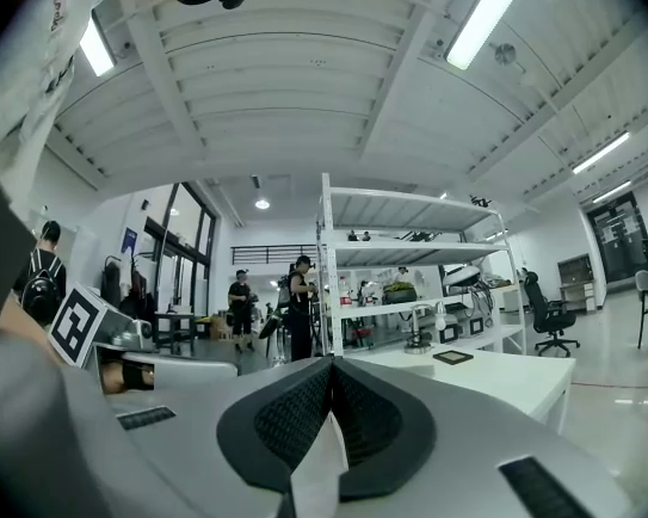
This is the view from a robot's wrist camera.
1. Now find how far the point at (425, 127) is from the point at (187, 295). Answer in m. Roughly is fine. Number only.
6.2
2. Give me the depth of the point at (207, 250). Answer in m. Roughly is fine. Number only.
5.7
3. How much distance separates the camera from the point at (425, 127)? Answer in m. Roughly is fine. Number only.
1.6
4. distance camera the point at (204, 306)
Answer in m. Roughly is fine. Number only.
5.1
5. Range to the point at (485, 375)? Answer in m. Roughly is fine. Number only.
0.4
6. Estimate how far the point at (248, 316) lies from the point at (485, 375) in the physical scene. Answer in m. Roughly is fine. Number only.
3.6
